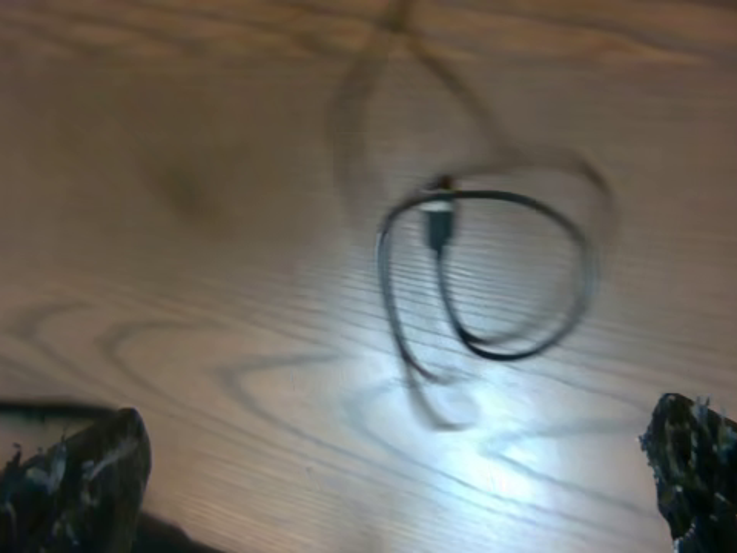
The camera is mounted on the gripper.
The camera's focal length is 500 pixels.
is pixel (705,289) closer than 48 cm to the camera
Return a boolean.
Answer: True
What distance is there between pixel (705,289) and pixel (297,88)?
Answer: 24.7 cm
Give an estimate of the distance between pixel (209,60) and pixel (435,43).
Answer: 14.2 cm
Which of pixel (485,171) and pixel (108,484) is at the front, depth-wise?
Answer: Pixel (108,484)
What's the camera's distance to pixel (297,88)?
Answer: 29.3 cm
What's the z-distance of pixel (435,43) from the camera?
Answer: 26.1 cm
